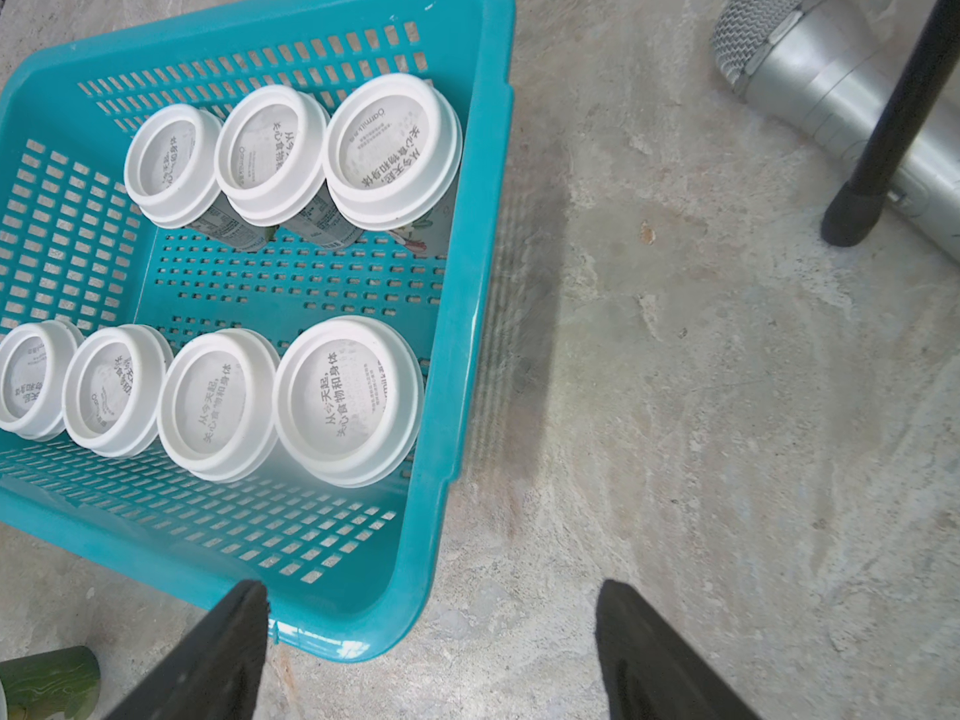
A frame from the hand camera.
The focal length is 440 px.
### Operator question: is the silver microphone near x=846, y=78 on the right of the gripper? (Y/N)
Y

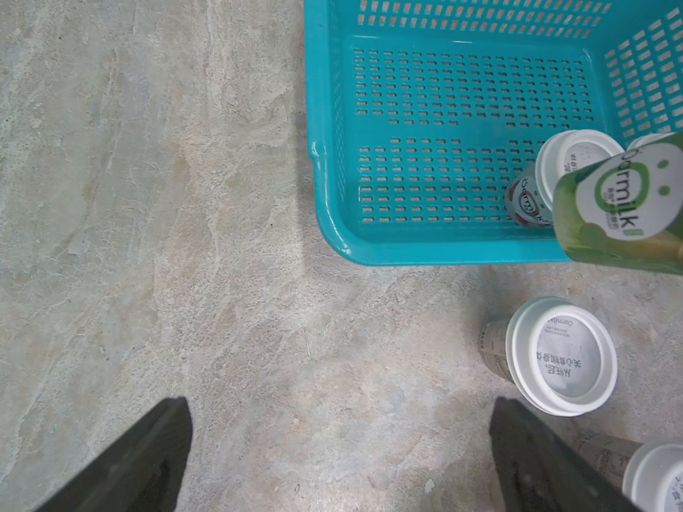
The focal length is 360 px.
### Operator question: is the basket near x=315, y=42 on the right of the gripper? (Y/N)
N

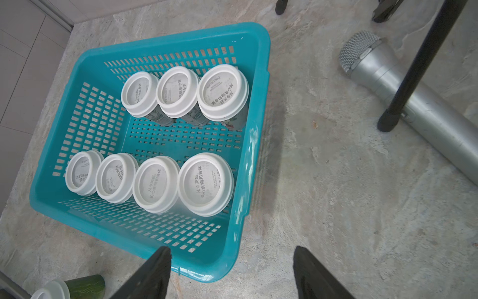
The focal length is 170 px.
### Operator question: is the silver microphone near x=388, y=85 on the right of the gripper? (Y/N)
Y

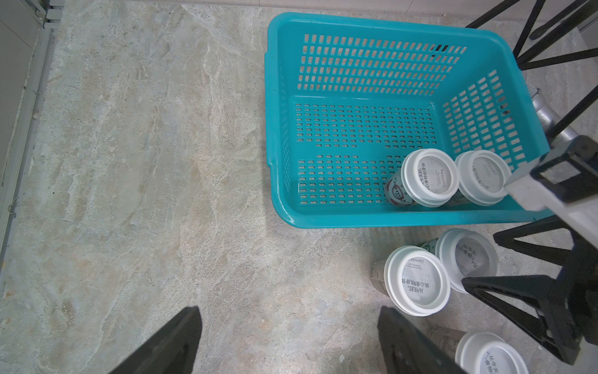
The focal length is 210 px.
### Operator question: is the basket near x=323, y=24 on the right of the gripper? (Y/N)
Y

